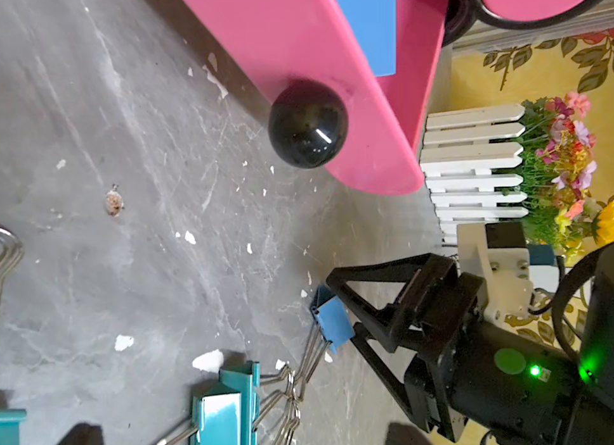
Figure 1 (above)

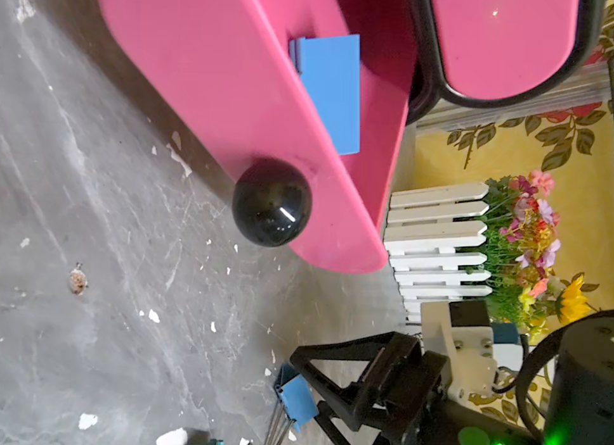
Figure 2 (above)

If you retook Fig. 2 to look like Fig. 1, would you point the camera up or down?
Down.
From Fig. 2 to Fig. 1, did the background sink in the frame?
No.
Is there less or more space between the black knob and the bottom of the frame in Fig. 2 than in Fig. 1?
Less.
